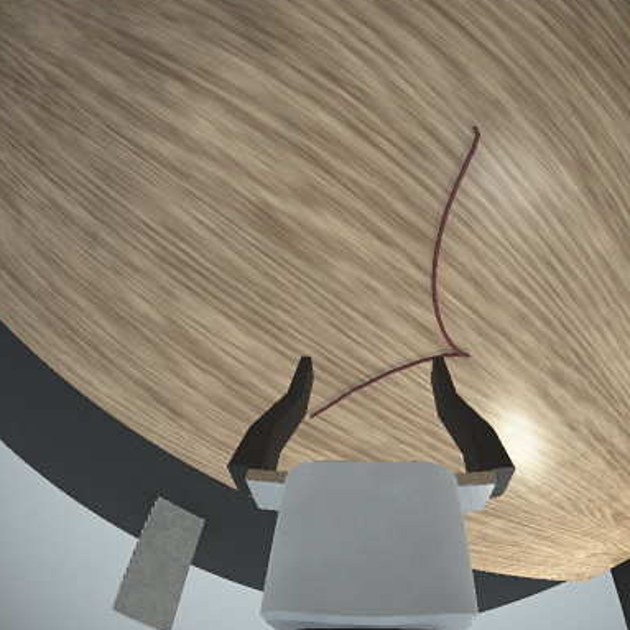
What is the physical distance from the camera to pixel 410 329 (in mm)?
262

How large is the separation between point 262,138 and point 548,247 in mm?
215

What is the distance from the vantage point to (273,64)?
183 mm

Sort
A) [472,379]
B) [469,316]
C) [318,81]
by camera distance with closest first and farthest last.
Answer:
[318,81] < [469,316] < [472,379]

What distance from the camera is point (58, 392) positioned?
6.098 feet

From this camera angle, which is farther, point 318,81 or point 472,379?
point 472,379

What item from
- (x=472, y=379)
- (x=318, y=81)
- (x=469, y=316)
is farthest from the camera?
(x=472, y=379)

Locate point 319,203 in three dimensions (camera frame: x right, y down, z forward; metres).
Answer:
(0.002, -0.074, 0.225)

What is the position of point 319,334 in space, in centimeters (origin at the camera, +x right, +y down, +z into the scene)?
(0.4, 1.6, 27.8)

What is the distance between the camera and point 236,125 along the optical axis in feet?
0.678

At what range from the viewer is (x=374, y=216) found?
0.224 metres

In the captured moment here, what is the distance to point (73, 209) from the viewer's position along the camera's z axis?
0.841 feet

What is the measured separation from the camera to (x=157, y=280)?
0.278 metres

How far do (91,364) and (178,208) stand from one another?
0.236 m

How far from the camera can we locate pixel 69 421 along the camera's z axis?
201.6cm

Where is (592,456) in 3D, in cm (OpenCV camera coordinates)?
(34.1, 18.2, 31.2)

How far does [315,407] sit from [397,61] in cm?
28.8

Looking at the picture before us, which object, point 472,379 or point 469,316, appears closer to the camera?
point 469,316

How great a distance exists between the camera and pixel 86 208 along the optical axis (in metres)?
0.254

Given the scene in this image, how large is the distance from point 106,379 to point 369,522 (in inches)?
15.13

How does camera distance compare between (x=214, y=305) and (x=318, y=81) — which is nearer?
(x=318, y=81)

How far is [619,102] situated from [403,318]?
23.6 cm

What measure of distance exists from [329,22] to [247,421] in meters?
0.351
